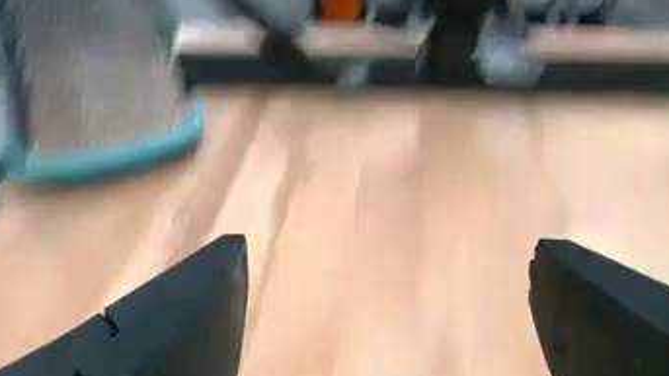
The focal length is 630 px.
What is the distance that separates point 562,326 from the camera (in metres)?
0.095

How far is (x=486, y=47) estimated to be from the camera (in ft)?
1.972

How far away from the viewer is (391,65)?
0.630 m

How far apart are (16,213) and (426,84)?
38.2 centimetres

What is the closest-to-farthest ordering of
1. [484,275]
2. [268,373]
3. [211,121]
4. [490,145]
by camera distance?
[268,373] < [484,275] < [490,145] < [211,121]

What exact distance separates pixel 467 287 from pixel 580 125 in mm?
245

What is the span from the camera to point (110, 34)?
0.466 m

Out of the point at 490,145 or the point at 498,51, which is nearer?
the point at 490,145

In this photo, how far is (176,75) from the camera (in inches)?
20.11

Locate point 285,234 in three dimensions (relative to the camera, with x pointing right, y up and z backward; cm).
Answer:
(-3.3, -3.1, -42.6)

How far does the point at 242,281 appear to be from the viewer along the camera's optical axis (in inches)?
3.94

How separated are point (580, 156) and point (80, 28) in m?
0.397

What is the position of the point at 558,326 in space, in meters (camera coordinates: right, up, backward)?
(0.034, -0.021, -0.096)

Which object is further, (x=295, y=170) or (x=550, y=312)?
(x=295, y=170)

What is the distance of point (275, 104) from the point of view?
1.976ft

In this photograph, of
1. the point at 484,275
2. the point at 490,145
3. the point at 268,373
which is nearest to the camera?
the point at 268,373

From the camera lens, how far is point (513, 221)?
43.3 centimetres

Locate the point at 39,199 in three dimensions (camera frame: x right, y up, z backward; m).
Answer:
(-0.222, -0.008, -0.471)

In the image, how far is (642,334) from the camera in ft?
0.246

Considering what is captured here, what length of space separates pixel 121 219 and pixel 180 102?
11.7cm

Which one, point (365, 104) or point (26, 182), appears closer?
point (26, 182)

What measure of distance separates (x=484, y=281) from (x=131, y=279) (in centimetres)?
21.5

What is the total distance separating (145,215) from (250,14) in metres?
0.237
